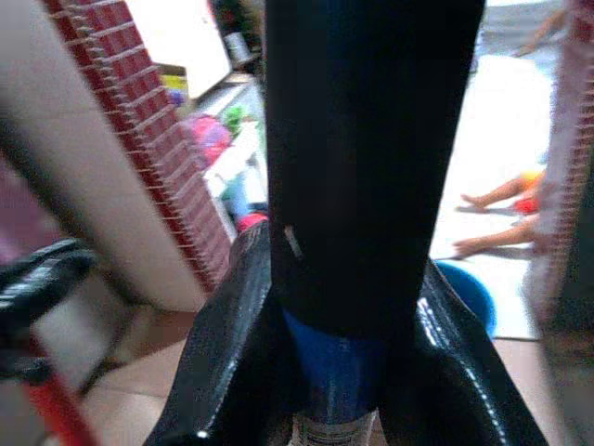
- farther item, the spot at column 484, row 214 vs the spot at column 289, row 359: the spot at column 484, row 214
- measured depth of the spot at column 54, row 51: 71.0 cm
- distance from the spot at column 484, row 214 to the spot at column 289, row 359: 127.3 cm
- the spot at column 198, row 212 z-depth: 99.5 cm
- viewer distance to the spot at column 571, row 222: 69.8 cm
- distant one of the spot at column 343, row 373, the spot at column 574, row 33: the spot at column 574, row 33
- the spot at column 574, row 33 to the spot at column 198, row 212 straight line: 85.0 cm
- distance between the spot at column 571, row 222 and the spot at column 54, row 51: 102.3 cm
